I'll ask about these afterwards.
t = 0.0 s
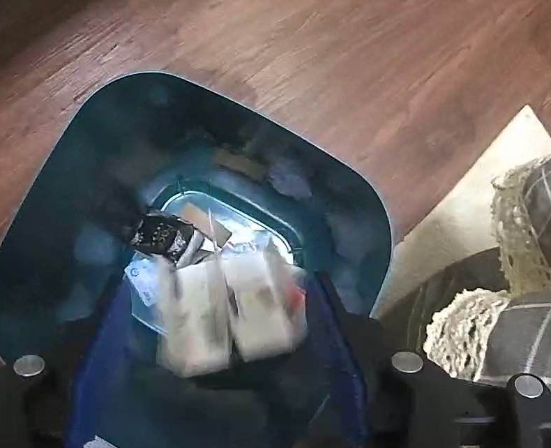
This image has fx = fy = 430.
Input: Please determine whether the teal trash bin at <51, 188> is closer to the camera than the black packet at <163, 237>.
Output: yes
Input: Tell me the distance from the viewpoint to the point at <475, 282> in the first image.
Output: 405 millimetres
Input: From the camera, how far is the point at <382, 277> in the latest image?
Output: 253 millimetres
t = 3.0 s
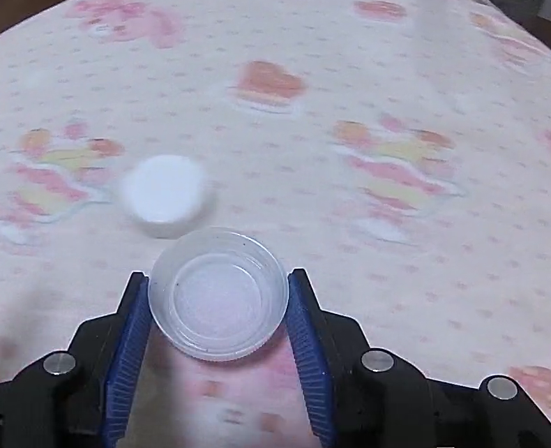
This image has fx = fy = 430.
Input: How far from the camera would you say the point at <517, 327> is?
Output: 133 millimetres
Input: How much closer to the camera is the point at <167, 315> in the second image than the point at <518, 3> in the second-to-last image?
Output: 494 millimetres
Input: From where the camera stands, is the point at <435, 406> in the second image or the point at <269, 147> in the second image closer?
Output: the point at <435, 406> in the second image
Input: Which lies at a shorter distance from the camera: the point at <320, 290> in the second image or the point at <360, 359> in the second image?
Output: the point at <360, 359> in the second image
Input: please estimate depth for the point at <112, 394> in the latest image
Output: 76 millimetres
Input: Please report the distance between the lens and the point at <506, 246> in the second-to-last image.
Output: 268 millimetres
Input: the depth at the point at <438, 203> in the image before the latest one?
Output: 558 millimetres
